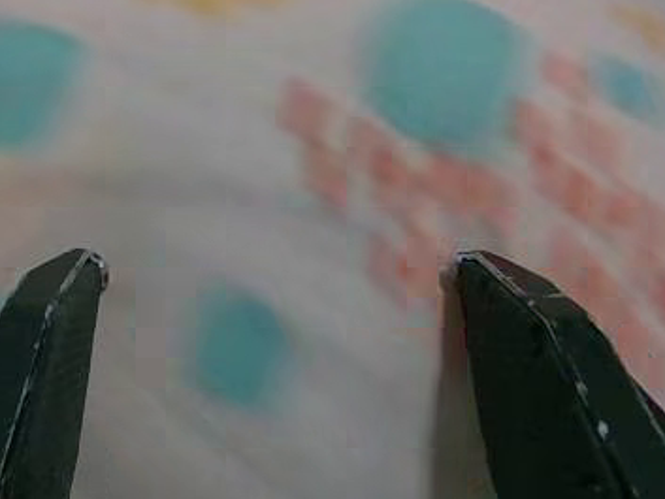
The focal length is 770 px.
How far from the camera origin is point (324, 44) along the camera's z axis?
123 millimetres

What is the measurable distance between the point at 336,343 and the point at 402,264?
0.02m

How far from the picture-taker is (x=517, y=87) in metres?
0.13

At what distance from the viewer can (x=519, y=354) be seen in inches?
3.80

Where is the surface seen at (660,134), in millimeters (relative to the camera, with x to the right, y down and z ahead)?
(54, -19, 134)

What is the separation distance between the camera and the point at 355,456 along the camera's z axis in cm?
10.4

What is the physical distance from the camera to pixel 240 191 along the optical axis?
0.11 metres

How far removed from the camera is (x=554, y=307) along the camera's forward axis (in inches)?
3.71

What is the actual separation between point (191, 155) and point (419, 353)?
1.71 inches

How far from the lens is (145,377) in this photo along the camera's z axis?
0.10m

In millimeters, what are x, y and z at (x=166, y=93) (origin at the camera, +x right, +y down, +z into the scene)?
(-26, -24, 116)

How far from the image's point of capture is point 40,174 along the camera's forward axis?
114 millimetres

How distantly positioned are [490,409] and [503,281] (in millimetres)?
17

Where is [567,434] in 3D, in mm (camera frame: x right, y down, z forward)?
(24, 19, 84)

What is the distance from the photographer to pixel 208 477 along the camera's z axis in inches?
3.94

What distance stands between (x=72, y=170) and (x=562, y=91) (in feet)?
0.27

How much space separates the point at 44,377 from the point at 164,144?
46mm

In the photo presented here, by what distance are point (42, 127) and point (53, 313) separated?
0.135 feet
